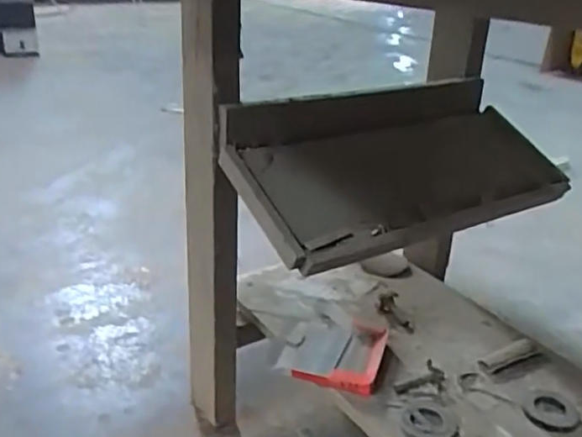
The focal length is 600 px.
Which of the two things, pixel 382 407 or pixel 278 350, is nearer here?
pixel 382 407

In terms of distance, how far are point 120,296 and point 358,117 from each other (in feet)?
2.395

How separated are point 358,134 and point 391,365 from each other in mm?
328

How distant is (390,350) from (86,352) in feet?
1.915

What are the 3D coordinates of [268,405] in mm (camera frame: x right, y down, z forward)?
(-39, 317, 1024)

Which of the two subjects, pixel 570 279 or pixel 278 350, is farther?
pixel 570 279

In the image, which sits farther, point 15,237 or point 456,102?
point 15,237

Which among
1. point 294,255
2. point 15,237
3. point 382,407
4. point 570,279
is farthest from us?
point 15,237

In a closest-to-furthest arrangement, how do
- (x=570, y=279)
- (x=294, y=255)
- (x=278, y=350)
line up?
(x=294, y=255)
(x=278, y=350)
(x=570, y=279)

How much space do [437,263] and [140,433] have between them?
0.608m

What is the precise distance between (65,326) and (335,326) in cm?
60.5

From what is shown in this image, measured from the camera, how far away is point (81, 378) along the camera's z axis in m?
1.036

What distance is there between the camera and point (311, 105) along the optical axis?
31.54 inches

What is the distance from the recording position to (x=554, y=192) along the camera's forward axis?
0.910 m

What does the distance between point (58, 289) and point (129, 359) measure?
0.338 metres

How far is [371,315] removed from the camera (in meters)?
0.968

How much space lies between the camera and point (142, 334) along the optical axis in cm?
118.0

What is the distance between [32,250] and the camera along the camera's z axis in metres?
1.523

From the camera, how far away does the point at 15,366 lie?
3.502 ft

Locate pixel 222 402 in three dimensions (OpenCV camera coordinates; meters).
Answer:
(-0.107, 0.291, 0.949)

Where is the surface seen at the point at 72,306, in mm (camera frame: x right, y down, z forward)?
(-473, 190, 1286)

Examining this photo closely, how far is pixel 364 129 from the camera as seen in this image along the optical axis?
34.27 inches

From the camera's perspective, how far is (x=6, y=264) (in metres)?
1.419
